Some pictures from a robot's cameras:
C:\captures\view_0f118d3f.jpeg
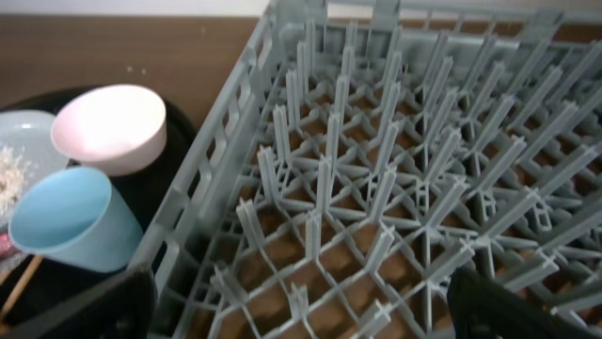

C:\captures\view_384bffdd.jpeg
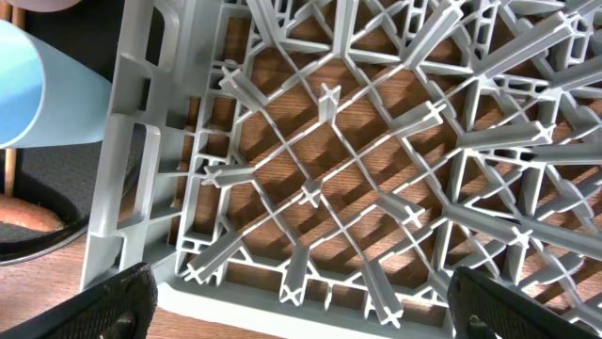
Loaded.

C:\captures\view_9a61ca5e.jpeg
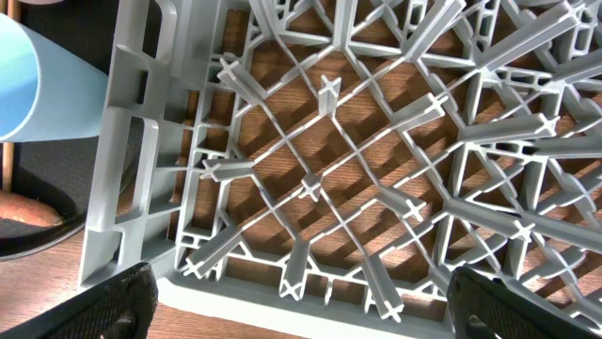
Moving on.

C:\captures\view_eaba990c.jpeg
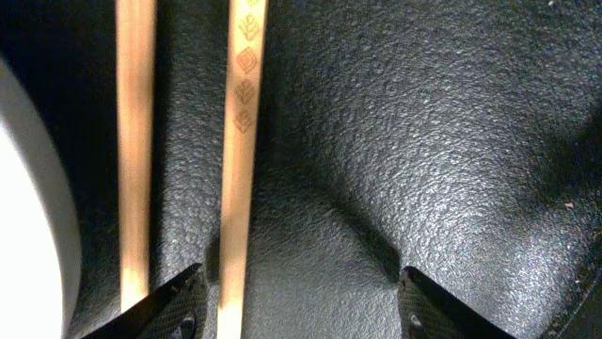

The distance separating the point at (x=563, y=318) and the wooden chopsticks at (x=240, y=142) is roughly one hundred twenty-four millimetres.
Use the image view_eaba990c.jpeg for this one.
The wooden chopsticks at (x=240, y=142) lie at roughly eighty-four millimetres from the camera.
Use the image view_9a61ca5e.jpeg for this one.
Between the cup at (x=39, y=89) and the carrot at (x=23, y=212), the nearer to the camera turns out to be the cup.
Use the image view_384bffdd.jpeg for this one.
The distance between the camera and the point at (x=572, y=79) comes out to two hundred six millimetres.
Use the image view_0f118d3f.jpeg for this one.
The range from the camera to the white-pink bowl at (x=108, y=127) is three hundred ninety-four millimetres.
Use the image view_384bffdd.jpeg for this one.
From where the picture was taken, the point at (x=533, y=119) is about two hundred thirty-one millimetres away.
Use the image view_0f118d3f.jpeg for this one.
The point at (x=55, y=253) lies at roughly two hundred twenty-nine millimetres from the camera.
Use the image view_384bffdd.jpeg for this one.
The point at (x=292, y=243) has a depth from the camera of two hundred fifty-three millimetres.
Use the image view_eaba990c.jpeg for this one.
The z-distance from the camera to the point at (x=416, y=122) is eighty-five millimetres.
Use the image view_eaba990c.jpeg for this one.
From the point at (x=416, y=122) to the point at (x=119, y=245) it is ninety-eight millimetres.
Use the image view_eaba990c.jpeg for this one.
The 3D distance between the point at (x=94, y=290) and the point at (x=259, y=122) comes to eighty-one millimetres.
